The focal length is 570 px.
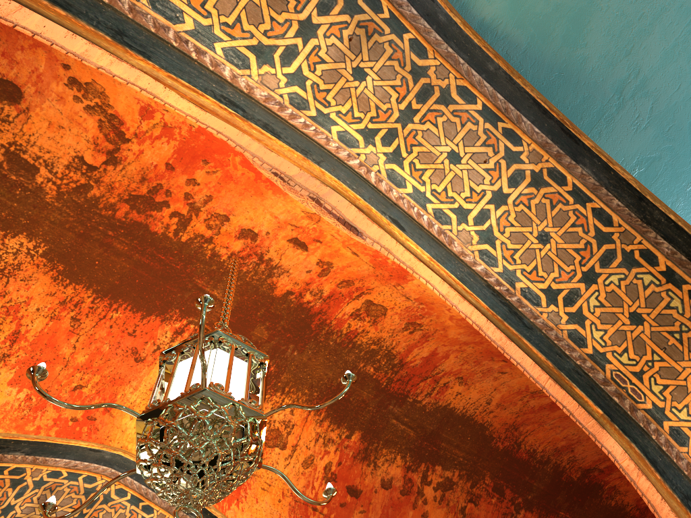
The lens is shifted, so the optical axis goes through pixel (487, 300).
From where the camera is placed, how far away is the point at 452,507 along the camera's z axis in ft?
17.2

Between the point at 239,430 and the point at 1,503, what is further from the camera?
the point at 1,503

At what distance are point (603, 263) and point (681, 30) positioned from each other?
153cm

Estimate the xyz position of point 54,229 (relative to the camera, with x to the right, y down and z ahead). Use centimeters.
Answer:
(-268, -44, 357)

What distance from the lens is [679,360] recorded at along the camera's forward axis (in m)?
3.10

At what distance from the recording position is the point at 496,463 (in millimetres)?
5617

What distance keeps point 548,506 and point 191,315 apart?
399 centimetres

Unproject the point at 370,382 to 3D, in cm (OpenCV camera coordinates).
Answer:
(-94, 69, 481)

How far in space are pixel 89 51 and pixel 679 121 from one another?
3.19m

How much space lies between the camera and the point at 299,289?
4294 millimetres

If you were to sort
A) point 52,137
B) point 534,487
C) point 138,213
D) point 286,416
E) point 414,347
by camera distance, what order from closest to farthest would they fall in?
point 52,137
point 138,213
point 286,416
point 414,347
point 534,487

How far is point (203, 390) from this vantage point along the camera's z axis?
217 centimetres

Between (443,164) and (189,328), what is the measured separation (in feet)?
7.24

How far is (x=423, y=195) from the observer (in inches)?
129

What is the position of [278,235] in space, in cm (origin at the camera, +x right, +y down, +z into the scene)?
(-143, -45, 397)

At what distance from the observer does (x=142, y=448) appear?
2.20 meters

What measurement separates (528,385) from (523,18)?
10.0 feet

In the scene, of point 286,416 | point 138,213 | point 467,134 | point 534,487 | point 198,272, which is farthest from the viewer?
point 534,487

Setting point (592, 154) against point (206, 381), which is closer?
point (206, 381)

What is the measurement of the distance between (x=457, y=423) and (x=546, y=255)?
252 centimetres

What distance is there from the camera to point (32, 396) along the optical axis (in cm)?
330

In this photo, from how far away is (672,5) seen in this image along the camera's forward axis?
3402mm

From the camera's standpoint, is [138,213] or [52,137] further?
[138,213]
